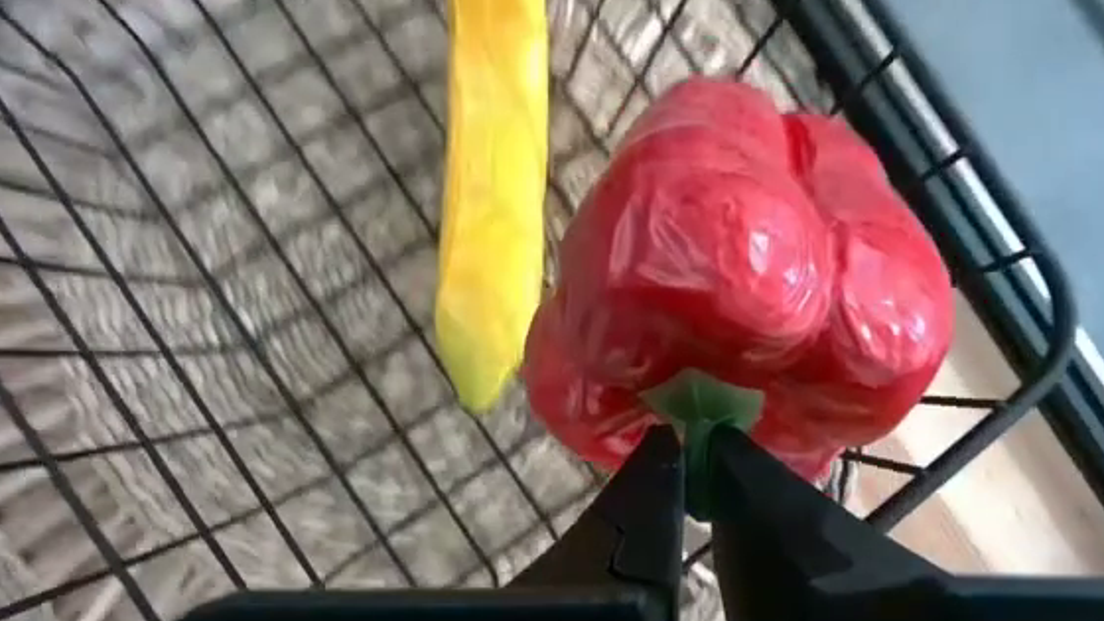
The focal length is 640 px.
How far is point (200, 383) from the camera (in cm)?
22.6
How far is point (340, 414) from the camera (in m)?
0.23
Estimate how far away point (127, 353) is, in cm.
22.3
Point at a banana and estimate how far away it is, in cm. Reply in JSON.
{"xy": [489, 186], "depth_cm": 21.1}
